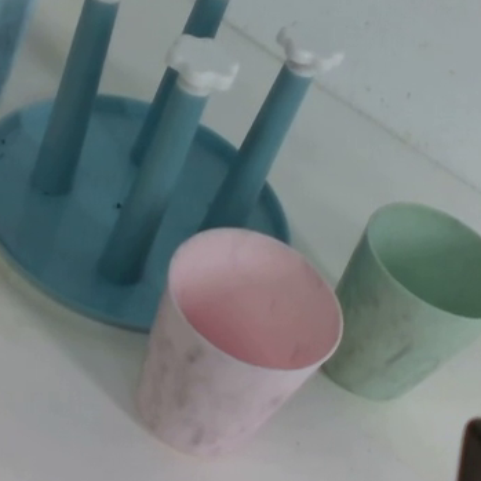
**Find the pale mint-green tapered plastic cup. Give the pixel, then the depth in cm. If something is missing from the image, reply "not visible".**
(419,301), 38.0 cm

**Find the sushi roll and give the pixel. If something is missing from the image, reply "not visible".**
not visible

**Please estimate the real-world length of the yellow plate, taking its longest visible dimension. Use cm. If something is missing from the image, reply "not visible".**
not visible

